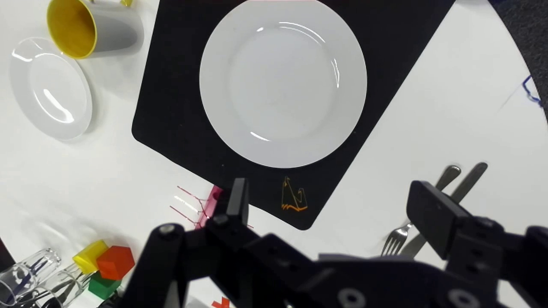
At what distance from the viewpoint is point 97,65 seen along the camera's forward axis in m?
0.520

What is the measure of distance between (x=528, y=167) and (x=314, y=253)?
0.338 metres

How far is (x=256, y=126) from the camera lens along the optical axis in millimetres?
459

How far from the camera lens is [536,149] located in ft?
1.238

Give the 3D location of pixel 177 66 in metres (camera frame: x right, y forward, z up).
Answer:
(-0.150, 0.475, 0.141)

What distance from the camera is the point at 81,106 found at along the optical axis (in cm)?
55.6

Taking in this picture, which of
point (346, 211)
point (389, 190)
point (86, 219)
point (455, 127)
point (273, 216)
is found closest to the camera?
point (455, 127)

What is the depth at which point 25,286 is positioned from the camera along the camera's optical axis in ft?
2.241

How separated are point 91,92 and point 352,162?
0.484 meters

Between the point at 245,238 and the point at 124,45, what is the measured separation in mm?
456

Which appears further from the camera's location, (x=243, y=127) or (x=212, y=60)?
(x=243, y=127)

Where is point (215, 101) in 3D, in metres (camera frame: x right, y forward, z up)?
(-0.083, 0.452, 0.081)

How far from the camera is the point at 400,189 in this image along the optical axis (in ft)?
1.457

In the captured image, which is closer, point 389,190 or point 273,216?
point 389,190

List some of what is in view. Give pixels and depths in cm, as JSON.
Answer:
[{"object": "plate", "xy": [282, 81], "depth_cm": 42.5}]

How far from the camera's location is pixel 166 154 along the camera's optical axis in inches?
21.29

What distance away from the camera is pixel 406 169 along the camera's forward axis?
16.98 inches

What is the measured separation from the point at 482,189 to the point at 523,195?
0.049m
